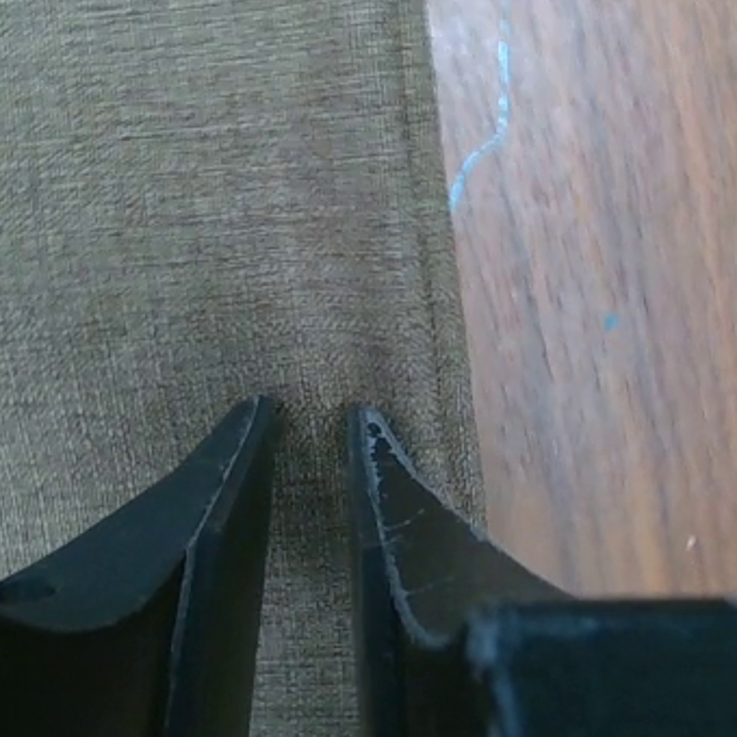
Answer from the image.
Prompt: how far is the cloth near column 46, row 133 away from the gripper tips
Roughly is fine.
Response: ~7 cm

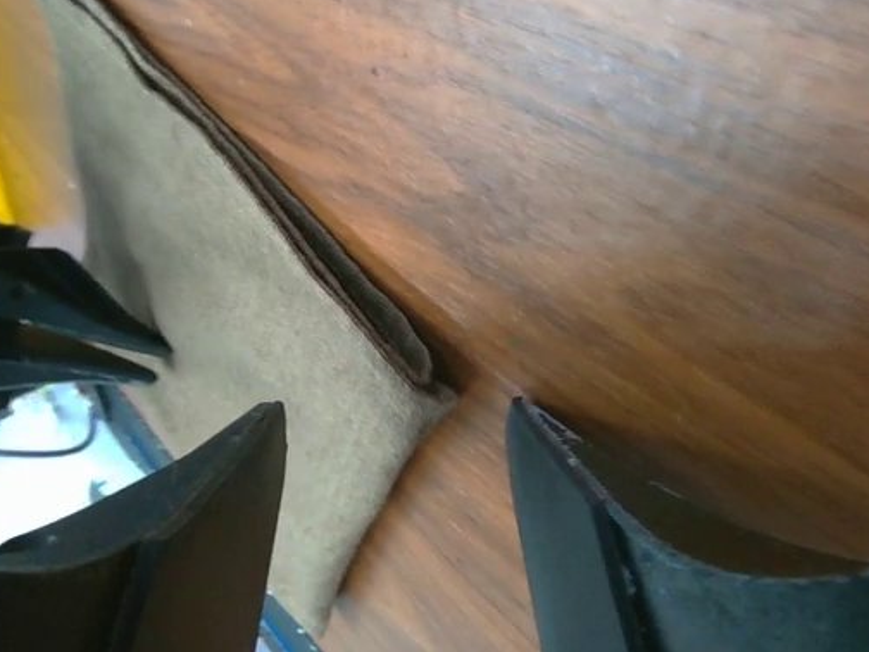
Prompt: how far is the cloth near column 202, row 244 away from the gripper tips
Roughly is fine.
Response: ~14 cm

